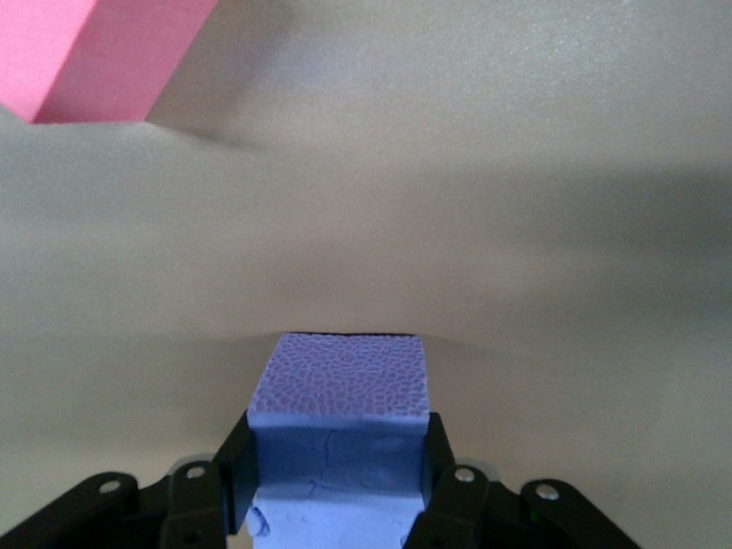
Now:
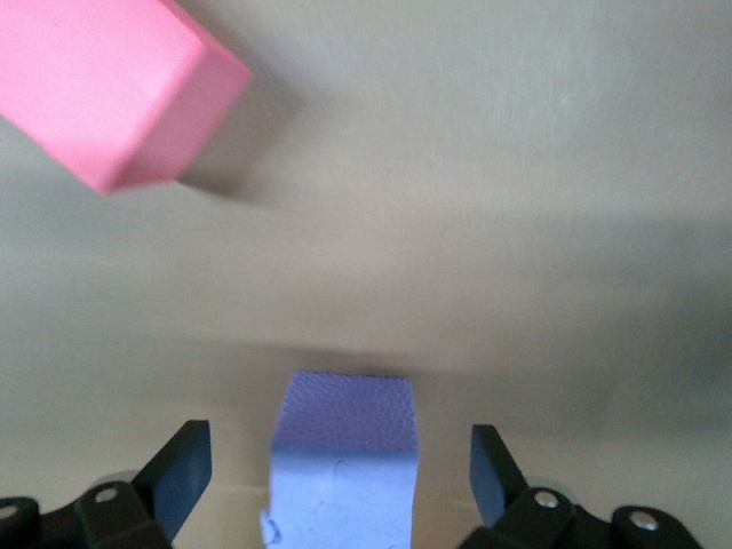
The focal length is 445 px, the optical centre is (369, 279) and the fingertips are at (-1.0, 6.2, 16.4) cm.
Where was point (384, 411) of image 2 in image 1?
[388, 372]
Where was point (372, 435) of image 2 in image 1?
[371, 400]
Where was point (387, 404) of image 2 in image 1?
[391, 365]
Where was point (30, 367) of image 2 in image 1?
out of view
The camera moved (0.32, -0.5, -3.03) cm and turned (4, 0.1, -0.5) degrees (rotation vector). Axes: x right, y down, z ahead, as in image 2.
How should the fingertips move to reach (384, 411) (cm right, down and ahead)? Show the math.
Match in image 1: (388, 372)
Lens distortion: too large to triangulate
Estimated depth ~ 19.5 cm
Right of the camera = (x - centre x) * depth / focal length = (384 - 369) * 19.5 / 445 = 0.7 cm
Down from the camera = (y - centre y) * depth / focal length = (411 - 279) * 19.5 / 445 = 5.8 cm
Offset = (right, down, depth) - fingertips = (0.7, 5.8, 19.5) - (-1.0, 6.2, 16.4) = (1.7, -0.4, 3.1) cm
Between the fingers? no
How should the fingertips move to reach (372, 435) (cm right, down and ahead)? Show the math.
Match in image 1: (371, 400)
Lens distortion: small
With the camera's turn undone = (371, 400) rotated by (-4, -0.1, 0.5) degrees = (369, 434)
Shift in x = 369 - 372 = -3 px, too small to triangulate
Estimated depth ~ 17.8 cm
Right of the camera = (x - centre x) * depth / focal length = (372 - 369) * 17.8 / 445 = 0.1 cm
Down from the camera = (y - centre y) * depth / focal length = (435 - 279) * 17.8 / 445 = 6.2 cm
Offset = (right, down, depth) - fingertips = (0.1, 6.2, 17.8) - (-1.0, 6.2, 16.4) = (1.1, 0.0, 1.4) cm
Between the fingers? maybe
